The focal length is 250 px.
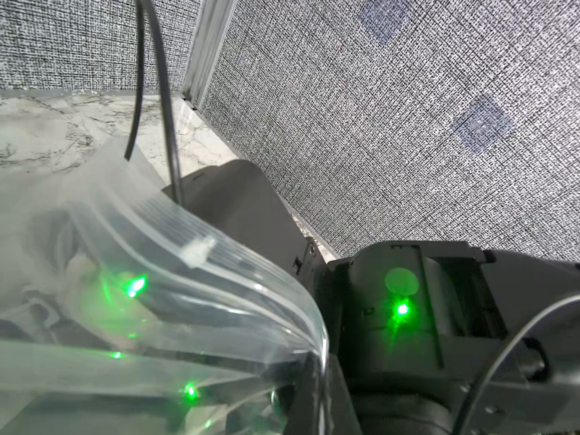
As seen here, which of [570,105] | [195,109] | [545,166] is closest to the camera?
[570,105]

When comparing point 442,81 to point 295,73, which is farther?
point 295,73

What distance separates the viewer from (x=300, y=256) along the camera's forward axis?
0.382ft

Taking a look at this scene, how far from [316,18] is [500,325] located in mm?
508

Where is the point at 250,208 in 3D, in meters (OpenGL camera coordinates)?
(-0.014, 0.003, -0.094)

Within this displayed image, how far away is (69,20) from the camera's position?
1.291ft

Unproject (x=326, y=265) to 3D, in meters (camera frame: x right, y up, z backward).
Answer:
(0.021, -0.025, -0.134)

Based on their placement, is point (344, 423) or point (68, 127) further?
point (68, 127)

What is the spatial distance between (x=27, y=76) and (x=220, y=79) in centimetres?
29.4

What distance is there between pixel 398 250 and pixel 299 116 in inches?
18.20

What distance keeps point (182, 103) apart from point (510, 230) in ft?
2.169

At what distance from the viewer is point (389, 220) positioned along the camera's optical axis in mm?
506

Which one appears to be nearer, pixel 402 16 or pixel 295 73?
pixel 402 16

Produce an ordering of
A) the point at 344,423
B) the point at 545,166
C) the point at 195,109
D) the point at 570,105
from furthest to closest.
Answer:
the point at 195,109, the point at 545,166, the point at 570,105, the point at 344,423

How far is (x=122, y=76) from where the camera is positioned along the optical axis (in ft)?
1.601

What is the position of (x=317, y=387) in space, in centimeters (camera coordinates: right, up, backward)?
(0.9, -4.8, -7.4)

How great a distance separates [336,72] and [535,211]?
409 mm

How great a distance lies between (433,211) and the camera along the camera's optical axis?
45.7 centimetres

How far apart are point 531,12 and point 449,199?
261 mm

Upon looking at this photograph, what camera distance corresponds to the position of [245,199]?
9.3cm

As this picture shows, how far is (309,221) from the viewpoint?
23.67 inches

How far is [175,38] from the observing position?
1.670 ft

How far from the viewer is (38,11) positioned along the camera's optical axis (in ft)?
1.208
